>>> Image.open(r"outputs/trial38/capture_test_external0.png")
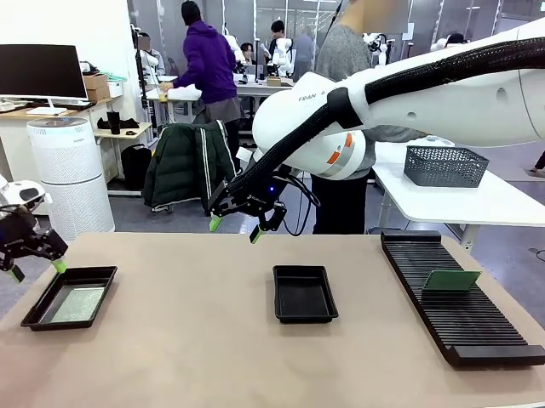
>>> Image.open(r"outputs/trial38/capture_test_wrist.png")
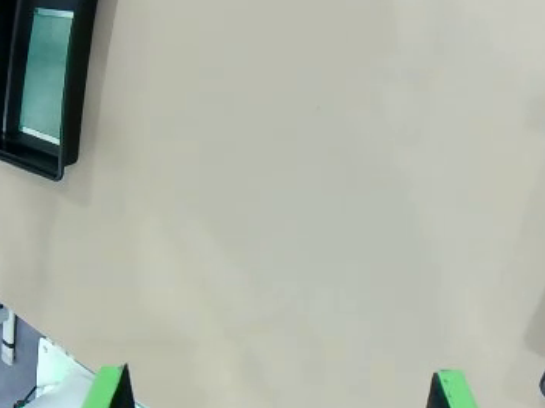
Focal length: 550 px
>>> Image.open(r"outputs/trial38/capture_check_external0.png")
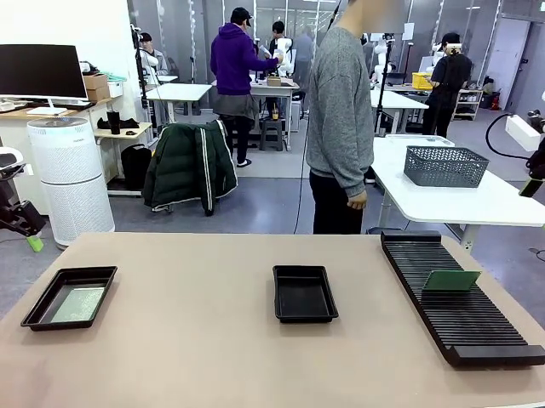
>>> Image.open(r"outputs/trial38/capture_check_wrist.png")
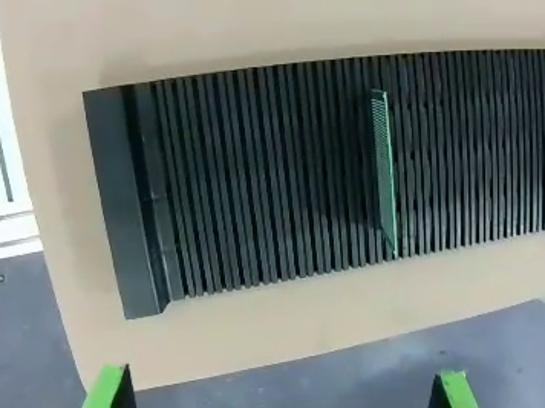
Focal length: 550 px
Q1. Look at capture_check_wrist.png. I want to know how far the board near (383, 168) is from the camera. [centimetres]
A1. Somewhere near 43.4cm.

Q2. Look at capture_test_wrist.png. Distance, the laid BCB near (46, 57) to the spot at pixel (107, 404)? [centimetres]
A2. Roughly 42.5cm in a straight line.

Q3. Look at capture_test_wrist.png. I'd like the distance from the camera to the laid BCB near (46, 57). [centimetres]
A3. Around 45.8cm.

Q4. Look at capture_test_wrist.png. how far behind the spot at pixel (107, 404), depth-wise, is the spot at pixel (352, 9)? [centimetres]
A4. by 22.1cm

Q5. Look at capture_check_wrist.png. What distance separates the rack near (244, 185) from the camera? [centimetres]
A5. The depth is 43.7cm.

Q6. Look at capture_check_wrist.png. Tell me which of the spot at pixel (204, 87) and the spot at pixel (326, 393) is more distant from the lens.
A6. The spot at pixel (326, 393) is farther.

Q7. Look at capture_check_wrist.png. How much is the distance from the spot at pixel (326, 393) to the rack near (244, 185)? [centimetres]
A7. Estimated: 125.8cm.

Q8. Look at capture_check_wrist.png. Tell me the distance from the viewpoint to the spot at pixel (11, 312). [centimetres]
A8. Somewhere near 132.4cm.

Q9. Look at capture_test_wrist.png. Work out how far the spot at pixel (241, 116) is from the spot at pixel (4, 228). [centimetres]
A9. roughly 30.6cm

